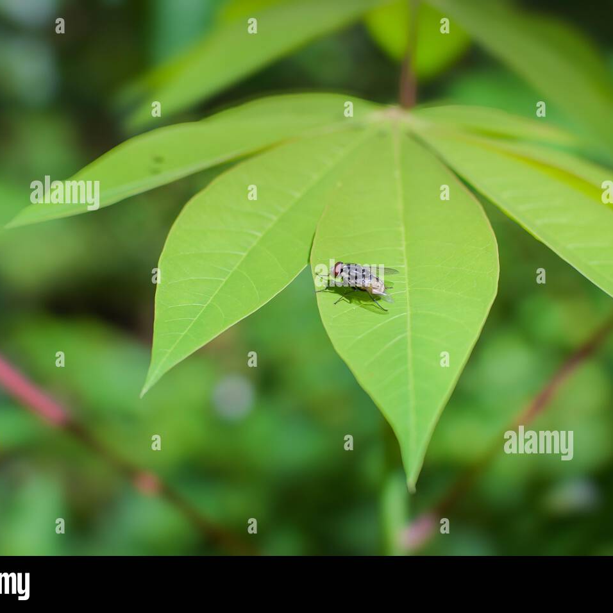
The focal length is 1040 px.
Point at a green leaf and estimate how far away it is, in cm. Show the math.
Pixel: (201, 146)
Edges: (8, 226), (371, 103)
Size in the image = √((371 - 8)² + (226 - 103)²) = 383 px
Actual size ≈ 5.6 cm
Depth = focal length × actual size / size in the image = 1040 × 5.6 / 383 = 15.2 cm
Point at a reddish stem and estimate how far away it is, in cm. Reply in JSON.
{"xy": [523, 417], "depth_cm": 18.3}
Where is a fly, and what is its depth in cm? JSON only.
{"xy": [361, 280], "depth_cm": 14.0}
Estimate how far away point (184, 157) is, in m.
0.150
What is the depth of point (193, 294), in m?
0.128
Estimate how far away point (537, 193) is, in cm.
14.8
